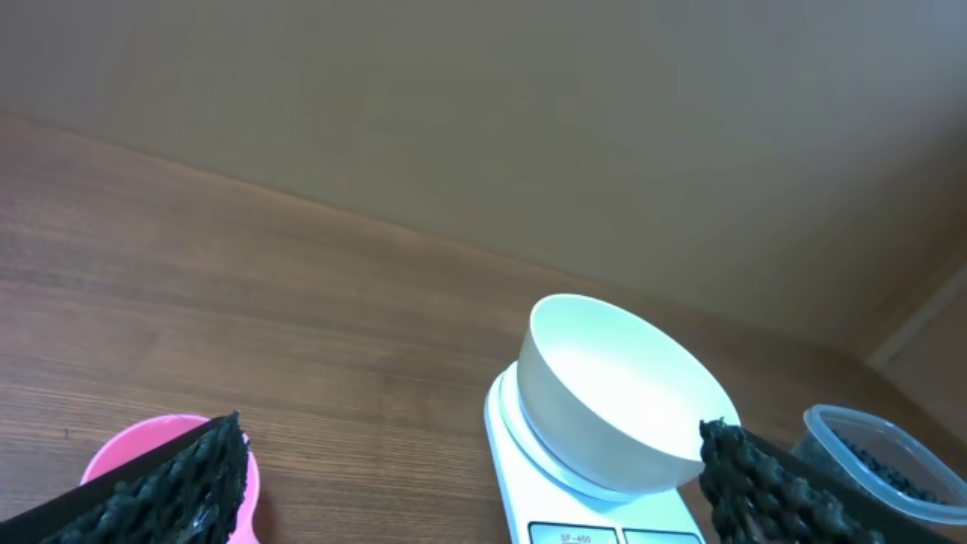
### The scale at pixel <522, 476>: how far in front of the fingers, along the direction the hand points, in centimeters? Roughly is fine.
17 cm

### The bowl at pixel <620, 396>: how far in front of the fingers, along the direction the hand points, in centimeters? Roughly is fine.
26 cm

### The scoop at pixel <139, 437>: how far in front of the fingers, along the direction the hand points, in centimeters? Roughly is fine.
11 cm

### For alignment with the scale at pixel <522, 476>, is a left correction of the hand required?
no

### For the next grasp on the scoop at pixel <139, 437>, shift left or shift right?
left

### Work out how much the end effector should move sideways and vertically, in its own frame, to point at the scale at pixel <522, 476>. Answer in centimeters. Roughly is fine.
right 3 cm, then down 20 cm

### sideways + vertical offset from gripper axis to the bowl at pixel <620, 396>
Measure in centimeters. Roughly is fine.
right 12 cm, then down 21 cm

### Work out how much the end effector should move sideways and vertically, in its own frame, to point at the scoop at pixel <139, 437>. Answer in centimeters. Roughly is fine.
left 17 cm, then down 10 cm

